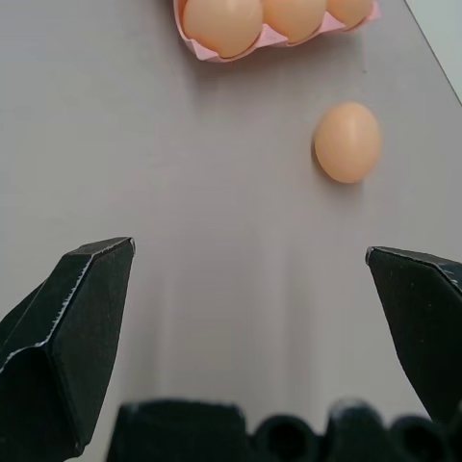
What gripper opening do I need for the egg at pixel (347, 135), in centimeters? 3.8 centimeters
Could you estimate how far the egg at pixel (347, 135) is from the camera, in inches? About 8.5 inches.
